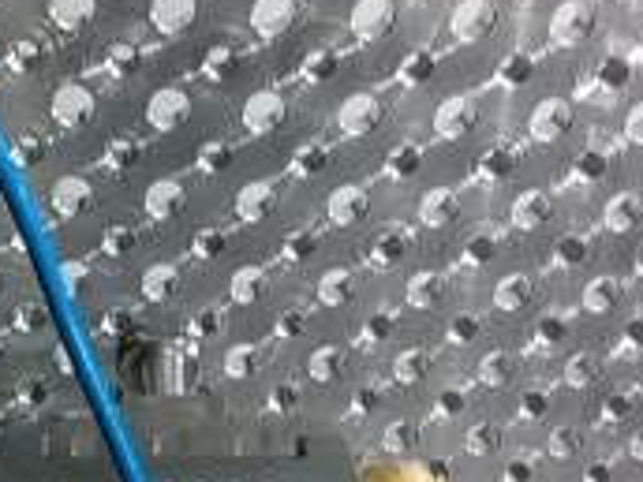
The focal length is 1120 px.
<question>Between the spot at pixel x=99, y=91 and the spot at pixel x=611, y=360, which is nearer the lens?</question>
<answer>spot at pixel x=99, y=91</answer>
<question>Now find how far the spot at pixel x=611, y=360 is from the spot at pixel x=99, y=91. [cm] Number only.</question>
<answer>13.6</answer>
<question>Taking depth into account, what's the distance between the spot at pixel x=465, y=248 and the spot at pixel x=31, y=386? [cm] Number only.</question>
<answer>10.5</answer>
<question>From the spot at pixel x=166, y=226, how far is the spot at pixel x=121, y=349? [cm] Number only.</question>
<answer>3.3</answer>
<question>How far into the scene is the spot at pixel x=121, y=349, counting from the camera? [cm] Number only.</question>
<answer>25.7</answer>
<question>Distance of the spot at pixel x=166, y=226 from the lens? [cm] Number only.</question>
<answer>24.6</answer>
